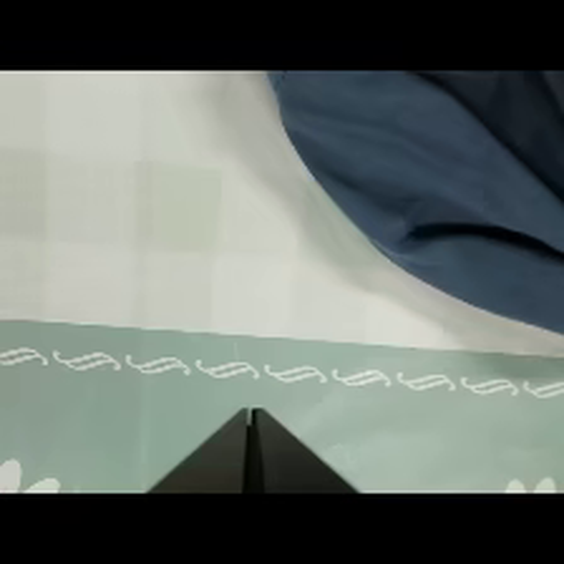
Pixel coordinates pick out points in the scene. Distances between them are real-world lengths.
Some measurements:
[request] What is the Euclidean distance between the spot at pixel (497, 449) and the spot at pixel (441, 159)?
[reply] Going straight from the spot at pixel (497, 449) to the spot at pixel (441, 159) covers 17 centimeters.
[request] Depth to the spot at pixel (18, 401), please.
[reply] The range from the camera to the spot at pixel (18, 401) is 31 centimeters.
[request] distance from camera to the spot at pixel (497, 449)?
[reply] From the look of it, the spot at pixel (497, 449) is 34 centimeters from the camera.
